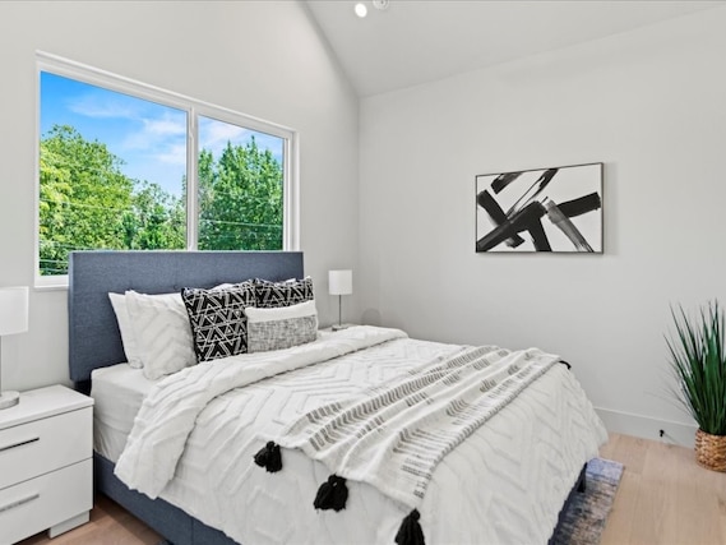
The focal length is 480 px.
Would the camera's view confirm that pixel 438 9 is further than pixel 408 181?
No

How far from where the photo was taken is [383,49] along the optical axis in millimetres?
4012

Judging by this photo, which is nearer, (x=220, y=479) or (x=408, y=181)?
(x=220, y=479)

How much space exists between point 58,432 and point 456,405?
1723 mm

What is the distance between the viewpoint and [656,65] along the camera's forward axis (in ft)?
10.1

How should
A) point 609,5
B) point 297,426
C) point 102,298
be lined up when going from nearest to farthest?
1. point 297,426
2. point 102,298
3. point 609,5

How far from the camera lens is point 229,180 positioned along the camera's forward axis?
11.8 feet

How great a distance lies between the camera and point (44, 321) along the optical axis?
98.7 inches

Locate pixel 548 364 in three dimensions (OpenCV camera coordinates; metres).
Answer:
(0.94, 0.47, 2.40)

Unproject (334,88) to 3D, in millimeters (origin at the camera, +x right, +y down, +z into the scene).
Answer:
(-250, -1652, 4295)

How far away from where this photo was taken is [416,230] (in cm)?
421

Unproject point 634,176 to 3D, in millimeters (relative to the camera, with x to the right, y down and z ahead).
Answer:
(1837, -646, 3165)

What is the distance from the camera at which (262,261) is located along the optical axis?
3511mm

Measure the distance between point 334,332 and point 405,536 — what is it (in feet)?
6.83

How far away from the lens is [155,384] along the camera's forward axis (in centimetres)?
219

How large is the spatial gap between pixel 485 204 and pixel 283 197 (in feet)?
5.43

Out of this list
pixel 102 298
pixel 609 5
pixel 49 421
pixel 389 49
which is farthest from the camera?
pixel 389 49

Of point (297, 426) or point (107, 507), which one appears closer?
point (297, 426)

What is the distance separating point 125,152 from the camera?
9.73 ft

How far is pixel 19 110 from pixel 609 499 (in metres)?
3.51

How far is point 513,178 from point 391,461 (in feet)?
9.17

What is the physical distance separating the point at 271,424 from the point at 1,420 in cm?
118

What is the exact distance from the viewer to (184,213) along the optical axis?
3274 millimetres
